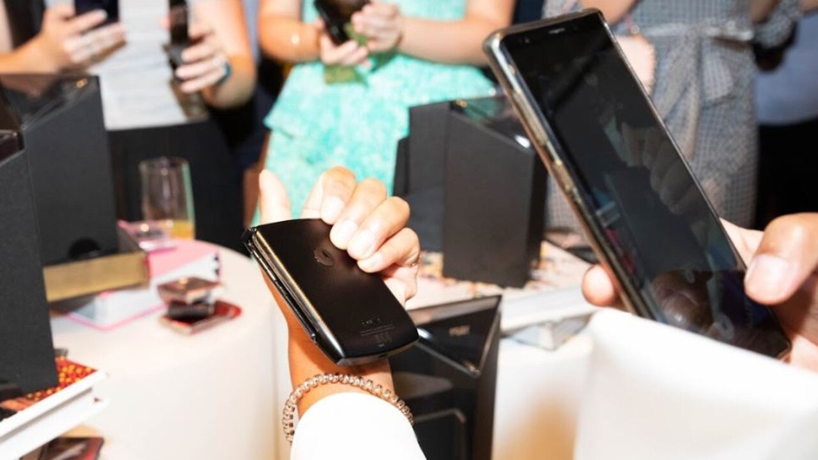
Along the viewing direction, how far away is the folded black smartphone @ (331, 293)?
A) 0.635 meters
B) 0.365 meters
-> A)
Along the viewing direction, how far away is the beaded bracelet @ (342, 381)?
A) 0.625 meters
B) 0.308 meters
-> A)
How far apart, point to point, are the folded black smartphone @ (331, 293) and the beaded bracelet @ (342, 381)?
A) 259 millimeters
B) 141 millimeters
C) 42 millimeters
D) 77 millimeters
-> C)
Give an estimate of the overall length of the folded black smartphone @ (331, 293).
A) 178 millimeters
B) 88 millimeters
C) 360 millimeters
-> B)
